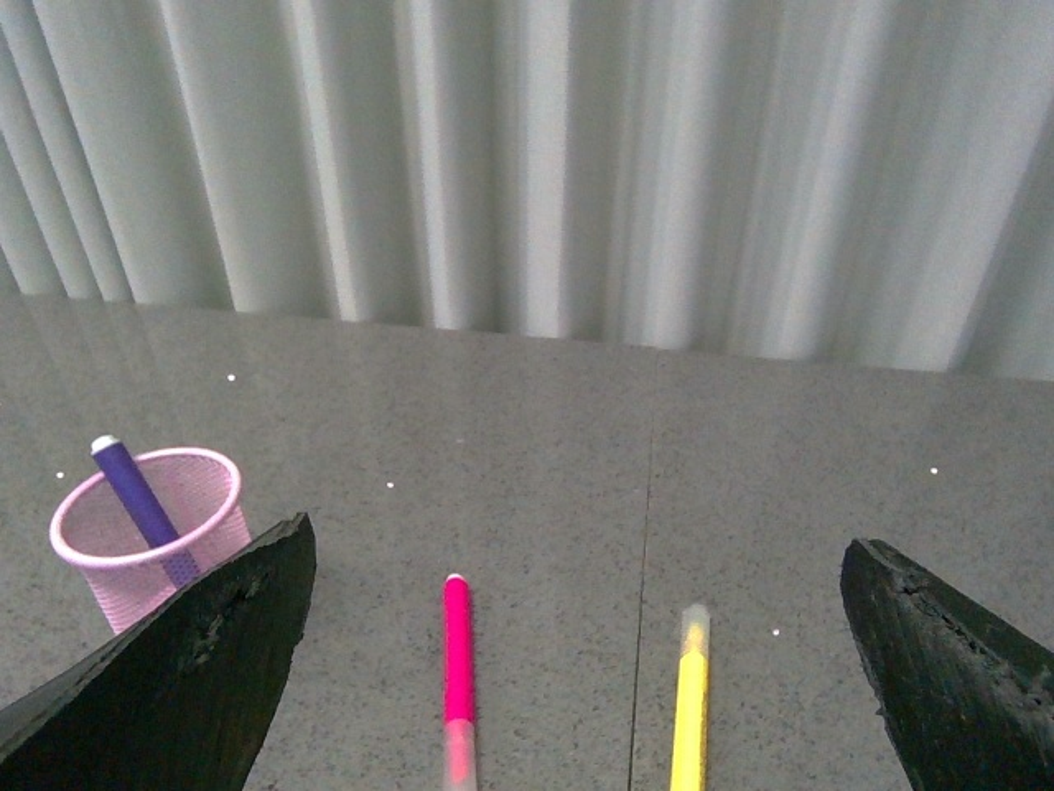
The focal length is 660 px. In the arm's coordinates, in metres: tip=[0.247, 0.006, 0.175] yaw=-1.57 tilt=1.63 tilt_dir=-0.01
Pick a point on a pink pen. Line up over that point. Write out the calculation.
Pink pen: pixel (458, 712)
Spot straight below the gripper: below the image
Offset right in the image ≈ -0.047 m
Offset up in the image ≈ 0.136 m
Image right, in the arm's axes = (cos(yaw), sin(yaw)) = (cos(-1.57), sin(-1.57)) = (0.001, -1.000)
Image up, in the arm's axes = (-sin(yaw), cos(yaw)) = (1.000, 0.001)
Move = offset right × image right + offset up × image up = -0.047 × (0.001, -1.000) + 0.136 × (1.000, 0.001) = (0.136, 0.047) m
New position = tip + move = (0.247, 0.006) + (0.136, 0.047) = (0.383, 0.053) m
Distance to move = √(0.136² + 0.047²) = 0.144 m
Lined up before moving (within 0.02 m)? 0.144 ≥ 0.02, so no
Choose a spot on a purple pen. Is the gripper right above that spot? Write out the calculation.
Purple pen: pixel (125, 478)
Spot straight below the gripper: below the image
Offset right in the image ≈ -0.203 m
Offset up in the image ≈ 0.182 m
Image right, in the arm's axes = (cos(yaw), sin(yaw)) = (cos(-1.57), sin(-1.57)) = (0.001, -1.000)
Image up, in the arm's axes = (-sin(yaw), cos(yaw)) = (1.000, 0.001)
Move = offset right × image right + offset up × image up = -0.203 × (0.001, -1.000) + 0.182 × (1.000, 0.001) = (0.182, 0.203) m
New position = tip + move = (0.247, 0.006) + (0.182, 0.203) = (0.429, 0.209) m
Distance to move = √(0.182² + 0.203²) = 0.273 m
Lined up (within 0.02 m)? 0.273 ≥ 0.02, so no
